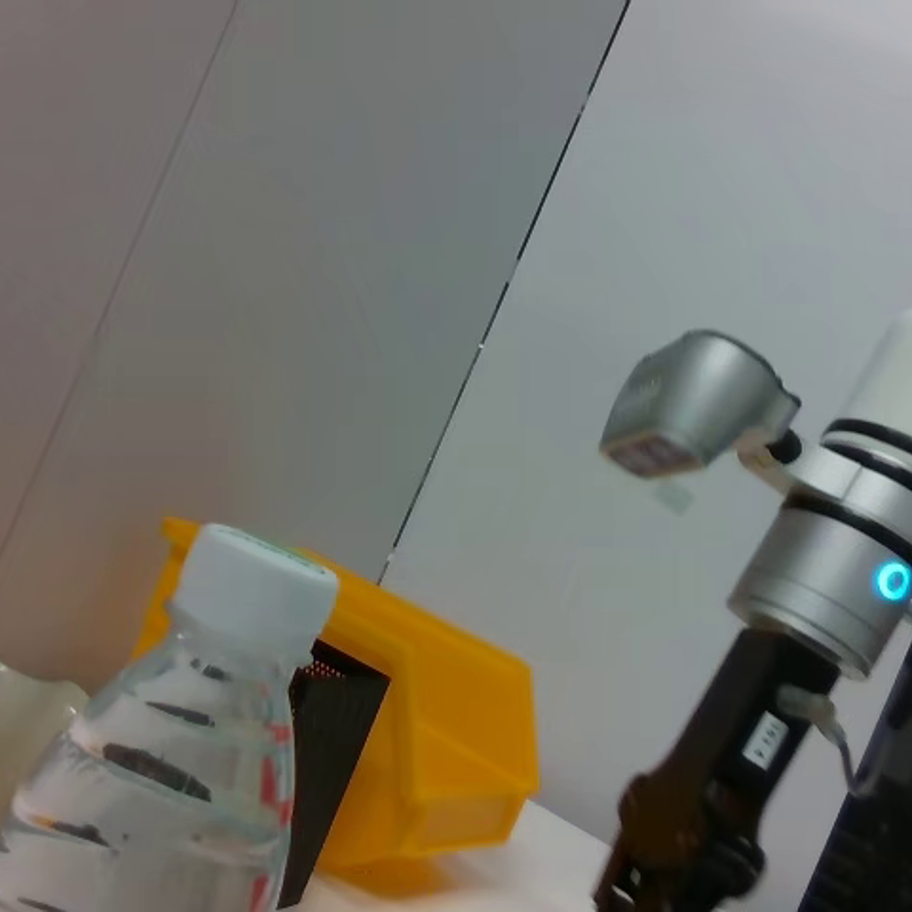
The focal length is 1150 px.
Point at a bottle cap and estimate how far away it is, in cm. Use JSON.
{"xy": [257, 593], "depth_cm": 22.5}
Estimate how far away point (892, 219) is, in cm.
88.4
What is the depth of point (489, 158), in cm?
88.3
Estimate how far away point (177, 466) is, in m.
0.709
